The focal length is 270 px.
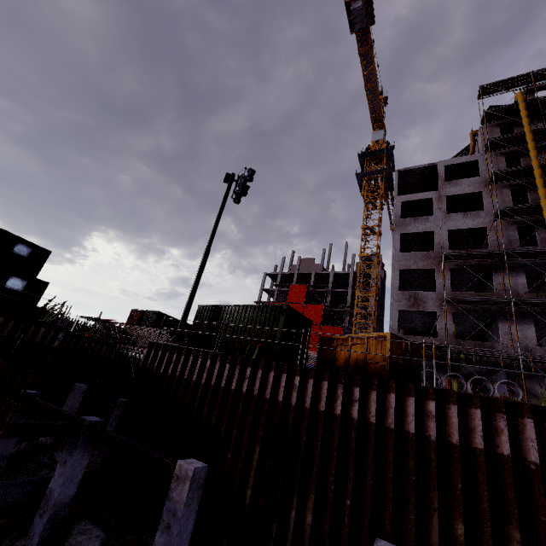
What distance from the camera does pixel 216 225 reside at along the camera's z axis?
16.4 m

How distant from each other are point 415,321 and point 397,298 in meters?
4.81

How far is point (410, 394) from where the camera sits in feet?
25.5

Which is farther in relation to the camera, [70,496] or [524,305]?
[524,305]

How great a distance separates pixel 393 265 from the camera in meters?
26.0

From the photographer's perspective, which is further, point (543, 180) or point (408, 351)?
point (543, 180)

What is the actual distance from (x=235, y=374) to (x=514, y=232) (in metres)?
25.8

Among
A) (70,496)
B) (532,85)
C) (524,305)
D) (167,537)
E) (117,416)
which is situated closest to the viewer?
(167,537)

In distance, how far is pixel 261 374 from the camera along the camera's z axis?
10.0 meters

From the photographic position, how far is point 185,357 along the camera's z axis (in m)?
12.0

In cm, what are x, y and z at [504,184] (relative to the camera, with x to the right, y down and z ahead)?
(2105, -803, 2481)

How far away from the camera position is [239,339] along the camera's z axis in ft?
41.9

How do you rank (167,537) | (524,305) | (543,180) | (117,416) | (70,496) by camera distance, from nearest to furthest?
(167,537), (70,496), (117,416), (524,305), (543,180)

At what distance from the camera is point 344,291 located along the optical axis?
176ft

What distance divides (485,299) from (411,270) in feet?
23.1

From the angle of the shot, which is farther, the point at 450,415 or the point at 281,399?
the point at 281,399

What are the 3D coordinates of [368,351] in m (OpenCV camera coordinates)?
(3.53, 2.87, 10.03)

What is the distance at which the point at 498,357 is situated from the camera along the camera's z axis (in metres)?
19.1

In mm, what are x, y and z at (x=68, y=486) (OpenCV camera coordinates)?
(-6707, 7015, 8961)

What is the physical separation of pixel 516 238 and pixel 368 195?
26.2m

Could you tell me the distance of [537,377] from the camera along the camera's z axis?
18250mm

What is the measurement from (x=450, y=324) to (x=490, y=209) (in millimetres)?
11392

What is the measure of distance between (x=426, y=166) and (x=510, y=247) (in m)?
12.2
